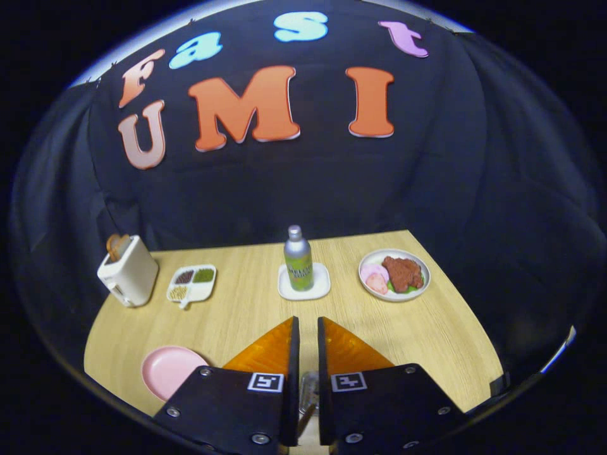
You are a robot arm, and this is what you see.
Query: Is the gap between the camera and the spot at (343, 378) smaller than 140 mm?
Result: yes
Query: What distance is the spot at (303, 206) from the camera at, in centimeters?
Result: 76.8
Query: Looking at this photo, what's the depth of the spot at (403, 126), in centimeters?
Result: 57.0
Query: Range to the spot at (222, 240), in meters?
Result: 0.866
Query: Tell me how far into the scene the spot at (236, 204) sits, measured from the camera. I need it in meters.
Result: 0.763
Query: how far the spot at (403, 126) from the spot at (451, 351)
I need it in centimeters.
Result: 76.5
